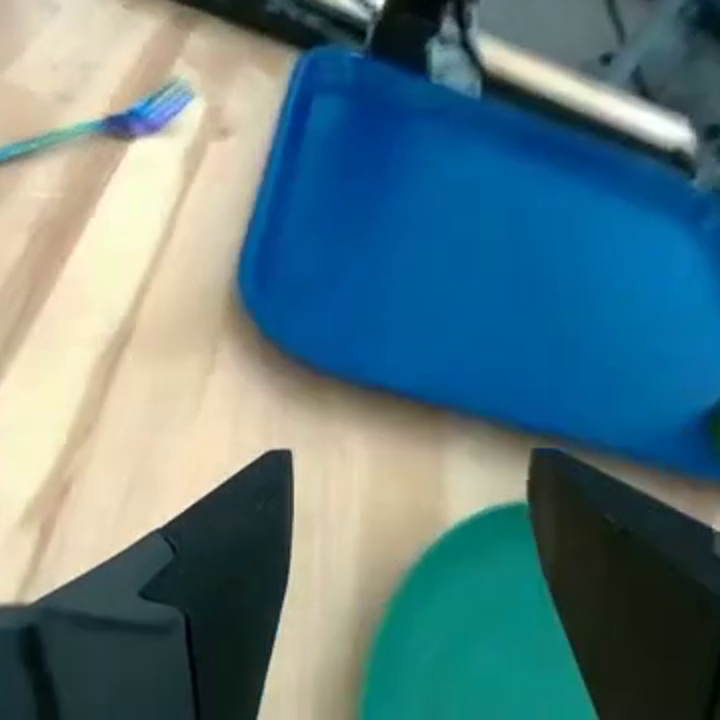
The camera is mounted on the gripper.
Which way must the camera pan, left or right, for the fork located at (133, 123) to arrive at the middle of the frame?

Left.

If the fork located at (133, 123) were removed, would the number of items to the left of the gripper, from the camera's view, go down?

Yes.

